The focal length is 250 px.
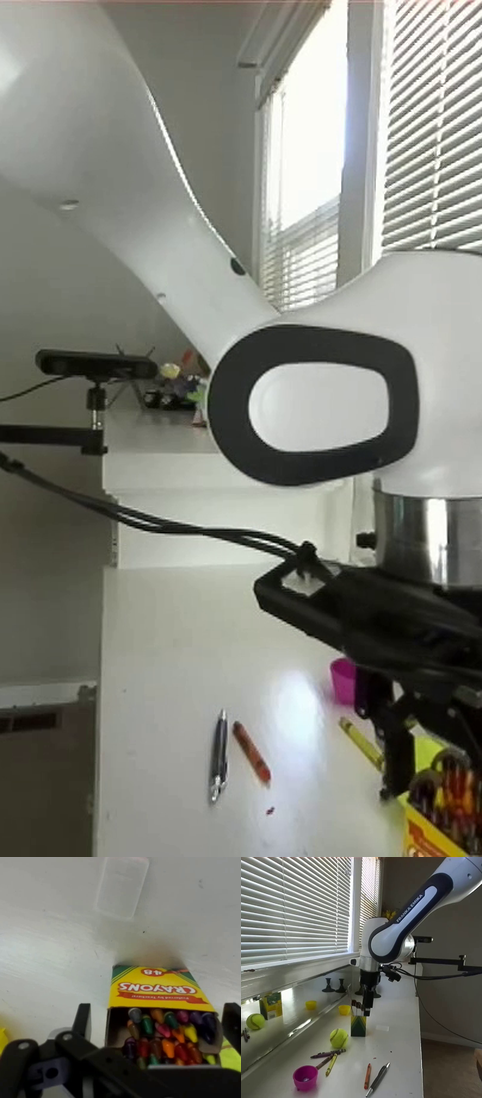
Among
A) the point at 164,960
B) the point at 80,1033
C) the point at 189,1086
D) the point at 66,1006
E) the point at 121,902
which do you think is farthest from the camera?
the point at 66,1006

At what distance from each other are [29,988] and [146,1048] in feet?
0.512

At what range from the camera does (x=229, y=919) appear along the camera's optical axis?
21.8 centimetres

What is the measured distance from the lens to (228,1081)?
3.53 inches

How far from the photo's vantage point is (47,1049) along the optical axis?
0.371 ft

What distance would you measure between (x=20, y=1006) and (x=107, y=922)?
13.3cm

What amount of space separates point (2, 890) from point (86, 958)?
9.6 cm

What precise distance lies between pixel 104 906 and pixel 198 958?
0.099m

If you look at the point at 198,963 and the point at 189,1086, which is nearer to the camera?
the point at 189,1086

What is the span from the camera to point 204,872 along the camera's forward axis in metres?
0.203

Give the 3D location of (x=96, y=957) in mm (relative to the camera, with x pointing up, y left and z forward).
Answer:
(20, 23, 237)

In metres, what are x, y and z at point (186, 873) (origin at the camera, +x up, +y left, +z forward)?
(0.085, -0.054, 0.204)

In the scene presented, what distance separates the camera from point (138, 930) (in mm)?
225

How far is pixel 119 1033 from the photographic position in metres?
0.161

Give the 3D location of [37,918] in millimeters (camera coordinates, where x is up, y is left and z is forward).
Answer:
(54, 76, 224)

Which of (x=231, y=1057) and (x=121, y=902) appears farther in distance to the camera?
(x=231, y=1057)

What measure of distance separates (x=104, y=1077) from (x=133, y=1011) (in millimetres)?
79

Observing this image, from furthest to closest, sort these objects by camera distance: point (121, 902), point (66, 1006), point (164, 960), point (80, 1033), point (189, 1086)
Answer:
point (66, 1006), point (164, 960), point (121, 902), point (80, 1033), point (189, 1086)

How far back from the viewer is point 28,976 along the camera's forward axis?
24.9cm

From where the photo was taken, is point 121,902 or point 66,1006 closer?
point 121,902

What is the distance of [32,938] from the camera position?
0.232 m

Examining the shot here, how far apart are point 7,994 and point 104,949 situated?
0.385ft

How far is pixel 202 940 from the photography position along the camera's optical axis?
8.90 inches
